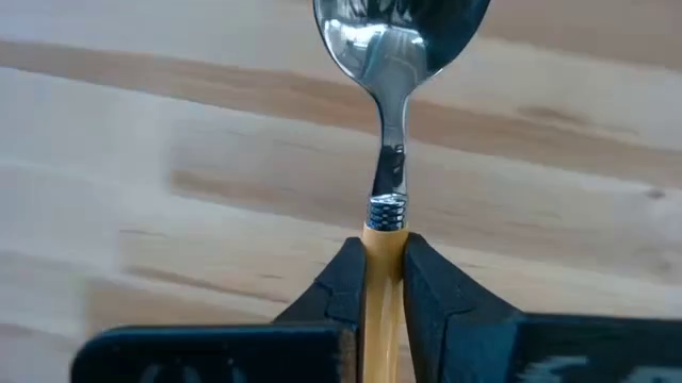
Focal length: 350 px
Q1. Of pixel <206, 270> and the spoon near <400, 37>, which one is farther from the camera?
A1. pixel <206, 270>

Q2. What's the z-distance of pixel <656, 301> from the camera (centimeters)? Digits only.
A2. 16.3

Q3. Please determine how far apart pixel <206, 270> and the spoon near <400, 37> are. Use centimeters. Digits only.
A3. 14.2

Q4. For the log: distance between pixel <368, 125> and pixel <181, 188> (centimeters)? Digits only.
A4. 9.0

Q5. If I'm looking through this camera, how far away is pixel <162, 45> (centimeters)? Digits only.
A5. 14.1

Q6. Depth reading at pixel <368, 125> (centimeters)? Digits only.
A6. 14.6

